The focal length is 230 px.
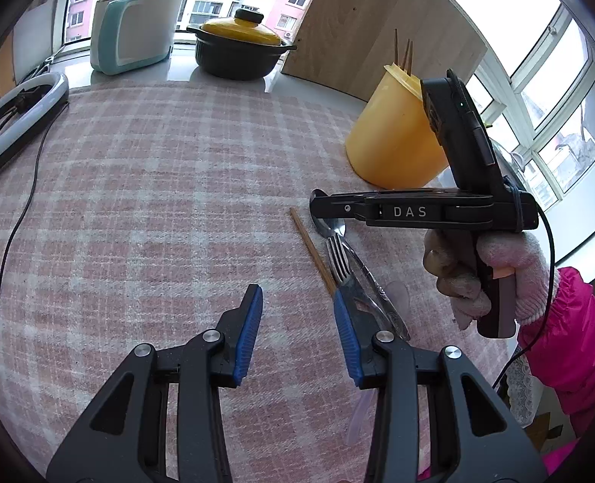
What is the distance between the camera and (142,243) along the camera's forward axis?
0.469 ft

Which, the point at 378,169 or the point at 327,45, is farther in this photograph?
the point at 327,45

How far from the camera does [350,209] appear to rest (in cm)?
17.3

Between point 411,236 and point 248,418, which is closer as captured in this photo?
point 248,418

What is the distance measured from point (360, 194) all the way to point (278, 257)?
0.081 metres

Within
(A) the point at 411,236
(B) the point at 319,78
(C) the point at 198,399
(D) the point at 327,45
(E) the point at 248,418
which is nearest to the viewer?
(C) the point at 198,399

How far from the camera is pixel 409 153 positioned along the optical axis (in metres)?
0.236

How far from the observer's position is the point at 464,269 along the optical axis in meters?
0.139

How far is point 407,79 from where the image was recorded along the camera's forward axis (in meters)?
0.176

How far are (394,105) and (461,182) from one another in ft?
0.439

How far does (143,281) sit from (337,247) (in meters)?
0.161

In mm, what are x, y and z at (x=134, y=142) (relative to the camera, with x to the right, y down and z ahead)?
(-165, -99, 178)

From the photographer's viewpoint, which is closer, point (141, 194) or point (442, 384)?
point (442, 384)

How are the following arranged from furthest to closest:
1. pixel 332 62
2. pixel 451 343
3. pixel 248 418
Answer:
1. pixel 332 62
2. pixel 451 343
3. pixel 248 418

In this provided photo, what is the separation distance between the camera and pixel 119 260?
0.426 ft

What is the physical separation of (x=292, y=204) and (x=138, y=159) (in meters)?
0.157

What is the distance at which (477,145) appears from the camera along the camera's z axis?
0.103m

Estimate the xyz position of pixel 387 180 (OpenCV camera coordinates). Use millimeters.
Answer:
(117, -78, 280)

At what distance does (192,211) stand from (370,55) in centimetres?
52.0

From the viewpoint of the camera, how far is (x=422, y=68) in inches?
16.68

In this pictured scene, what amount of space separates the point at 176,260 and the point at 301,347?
0.353ft

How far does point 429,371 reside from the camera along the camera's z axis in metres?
0.062

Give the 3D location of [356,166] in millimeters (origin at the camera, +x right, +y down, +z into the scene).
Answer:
(76, -96, 282)
